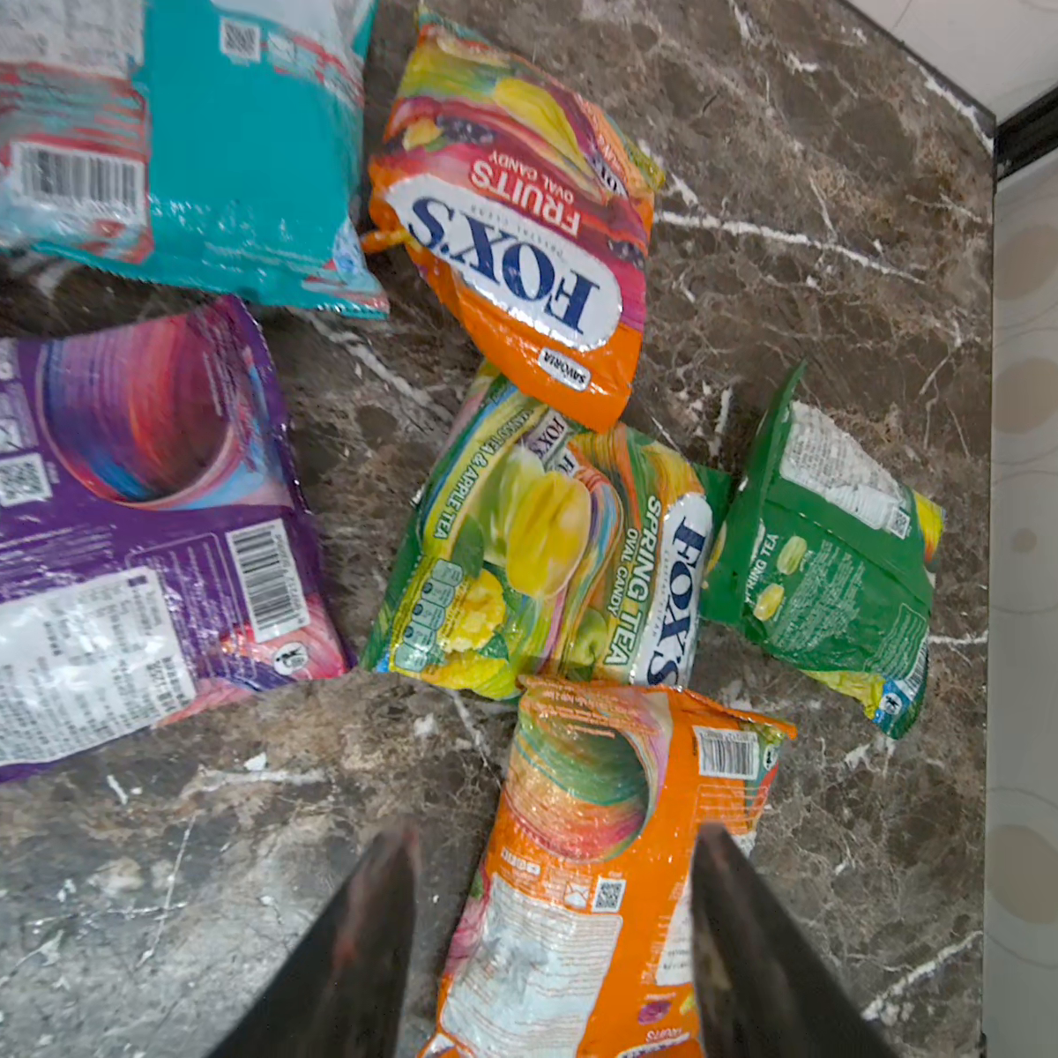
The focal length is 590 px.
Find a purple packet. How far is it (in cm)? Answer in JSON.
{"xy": [15, 538], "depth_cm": 16.5}
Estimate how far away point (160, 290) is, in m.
0.22
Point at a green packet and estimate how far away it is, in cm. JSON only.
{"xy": [820, 575], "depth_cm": 28.2}
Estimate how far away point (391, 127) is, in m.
0.23
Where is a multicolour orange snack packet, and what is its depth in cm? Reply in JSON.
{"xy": [567, 975], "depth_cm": 21.6}
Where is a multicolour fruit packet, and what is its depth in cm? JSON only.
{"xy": [514, 189], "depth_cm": 22.4}
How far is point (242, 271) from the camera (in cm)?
21.2
